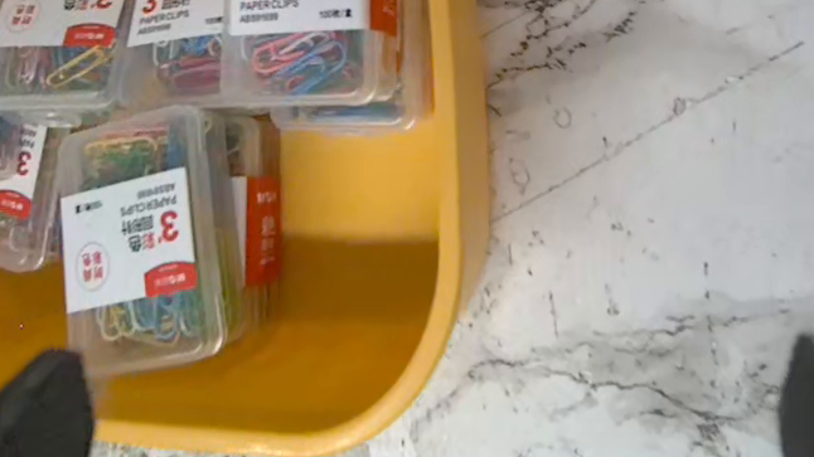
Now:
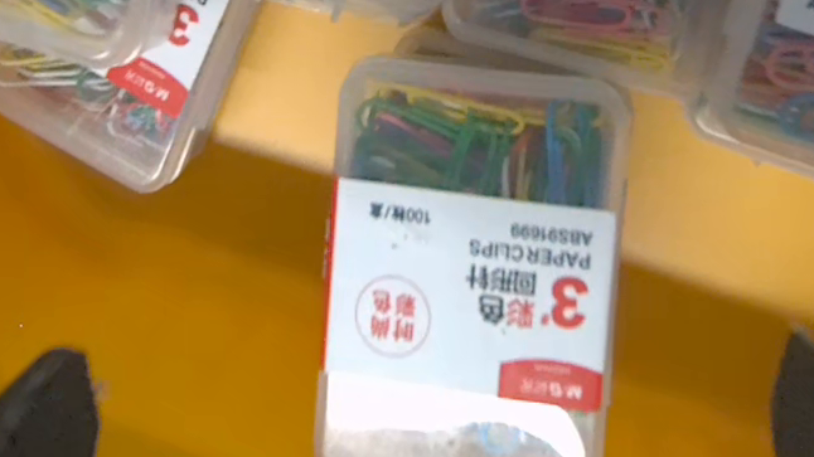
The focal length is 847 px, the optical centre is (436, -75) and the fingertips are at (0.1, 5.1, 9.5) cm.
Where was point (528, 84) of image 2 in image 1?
[149, 117]
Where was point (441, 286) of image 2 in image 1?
[111, 239]
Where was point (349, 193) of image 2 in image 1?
[66, 204]
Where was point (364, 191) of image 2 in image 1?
[72, 201]
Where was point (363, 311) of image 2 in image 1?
[79, 269]
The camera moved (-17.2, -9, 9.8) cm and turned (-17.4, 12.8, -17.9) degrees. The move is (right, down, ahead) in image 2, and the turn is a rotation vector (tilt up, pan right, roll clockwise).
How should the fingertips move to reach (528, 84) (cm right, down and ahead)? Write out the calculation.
In image 1: (149, 117)
Lens distortion: small
Corrected for the turn = (149, 117) rotated by (17.4, -12.8, 17.9) degrees = (-89, -273)
Parallax in x = -89 − 528 = -617 px
Pixels from centre = -89 − 436 = -525 px
Depth = (focal length × move right − pixels from centre × move ahead) ÷ parallax = (847 × (-17.2) − (-525) × 9.8) ÷ (-617) = (-14568.4 − (-5145)) ÷ (-617) = -9423.4 ÷ (-617) = 15.3 cm
Right of the camera ≈ 1.7 cm
Down from the camera ≈ 2.7 cm
Offset = (right, down, depth) − fingertips = (1.7, 2.7, 15.3) − (0.1, 5.1, 9.5) = (1.6, -2.4, 5.8) cm
Between the fingers? no
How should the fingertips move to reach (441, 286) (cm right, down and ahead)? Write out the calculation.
In image 1: (111, 239)
Lens distortion: small
Corrected for the turn = (111, 239) rotated by (17.4, -12.8, 17.9) degrees = (-157, -159)
Parallax in x = -157 − 441 = -598 px
Pixels from centre = -157 − 436 = -593 px
Depth = (focal length × move right − pixels from centre × move ahead) ÷ parallax = (847 × (-17.2) − (-593) × 9.8) ÷ (-598) = (-14568.4 − (-5811.4)) ÷ (-598) = -8757 ÷ (-598) = 14.6 cm
Right of the camera ≈ 0.1 cm
Down from the camera ≈ 5.9 cm
Offset = (right, down, depth) − fingertips = (0.1, 5.9, 14.6) − (0.1, 5.1, 9.5) = (0.0, 0.8, 5.1) cm
Between the fingers? no
